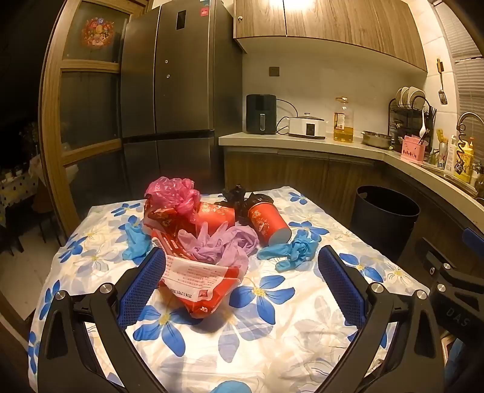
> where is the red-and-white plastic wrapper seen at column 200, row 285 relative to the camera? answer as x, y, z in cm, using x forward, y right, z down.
(20.8, -4.9, 10.8)
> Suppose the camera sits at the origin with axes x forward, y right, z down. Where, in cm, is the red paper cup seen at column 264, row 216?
(36.9, 4.8, 3.7)
